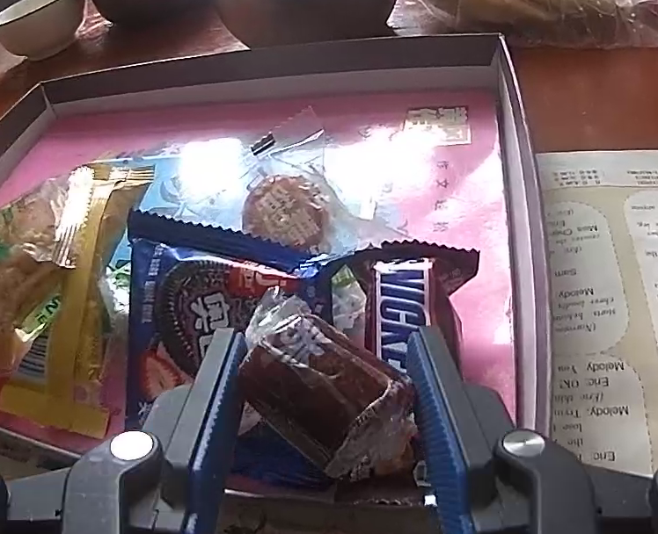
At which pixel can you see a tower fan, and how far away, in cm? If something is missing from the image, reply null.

null

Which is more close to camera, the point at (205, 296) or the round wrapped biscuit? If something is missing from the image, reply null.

the point at (205, 296)

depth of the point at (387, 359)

approx. 14.4 cm

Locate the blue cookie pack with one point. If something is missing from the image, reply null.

(194, 310)

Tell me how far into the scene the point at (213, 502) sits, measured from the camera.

approx. 8.0 cm

